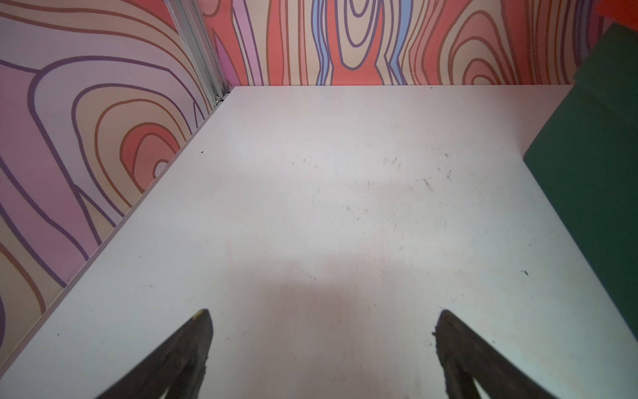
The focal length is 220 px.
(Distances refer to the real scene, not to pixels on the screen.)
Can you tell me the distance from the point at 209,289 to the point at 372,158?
204 mm

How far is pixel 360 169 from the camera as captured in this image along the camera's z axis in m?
0.252

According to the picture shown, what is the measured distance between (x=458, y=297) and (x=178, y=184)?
29.3cm

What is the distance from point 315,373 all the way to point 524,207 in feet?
0.724

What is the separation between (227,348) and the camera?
15.3cm

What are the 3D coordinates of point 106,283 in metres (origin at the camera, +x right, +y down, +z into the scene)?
(-0.181, 0.069, 0.190)

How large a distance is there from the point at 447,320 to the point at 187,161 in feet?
1.010

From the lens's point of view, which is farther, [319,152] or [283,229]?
[319,152]

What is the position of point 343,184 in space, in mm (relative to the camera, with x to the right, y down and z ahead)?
(25, -12, 239)

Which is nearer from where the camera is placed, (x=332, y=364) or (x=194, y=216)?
(x=332, y=364)

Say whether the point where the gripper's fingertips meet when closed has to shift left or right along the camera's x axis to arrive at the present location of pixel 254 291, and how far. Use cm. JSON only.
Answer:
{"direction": "left", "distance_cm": 5.1}

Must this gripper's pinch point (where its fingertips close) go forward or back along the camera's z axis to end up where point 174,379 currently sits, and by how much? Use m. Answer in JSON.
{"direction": "back", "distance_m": 0.021}

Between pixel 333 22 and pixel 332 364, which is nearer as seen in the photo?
pixel 332 364

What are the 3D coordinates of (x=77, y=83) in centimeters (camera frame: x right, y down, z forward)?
(-26.4, -11.6, 24.3)

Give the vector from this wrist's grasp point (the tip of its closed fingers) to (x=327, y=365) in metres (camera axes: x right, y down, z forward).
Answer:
(0.005, 0.051, 0.047)

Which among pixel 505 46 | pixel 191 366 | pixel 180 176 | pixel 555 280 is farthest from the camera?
pixel 505 46

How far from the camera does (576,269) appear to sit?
0.166 m

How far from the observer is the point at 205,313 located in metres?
0.092

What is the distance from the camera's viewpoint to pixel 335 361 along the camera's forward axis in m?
0.144

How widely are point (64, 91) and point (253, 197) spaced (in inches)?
8.71

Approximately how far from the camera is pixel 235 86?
1.353ft

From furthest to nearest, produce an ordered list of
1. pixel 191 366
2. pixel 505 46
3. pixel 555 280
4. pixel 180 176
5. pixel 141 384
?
pixel 505 46 → pixel 180 176 → pixel 555 280 → pixel 191 366 → pixel 141 384

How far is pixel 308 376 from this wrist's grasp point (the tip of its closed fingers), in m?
0.071

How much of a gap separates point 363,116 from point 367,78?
12.8 centimetres

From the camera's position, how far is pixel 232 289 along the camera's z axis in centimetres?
17.8

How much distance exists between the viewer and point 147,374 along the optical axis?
2.48 inches

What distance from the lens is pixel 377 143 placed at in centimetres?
27.8
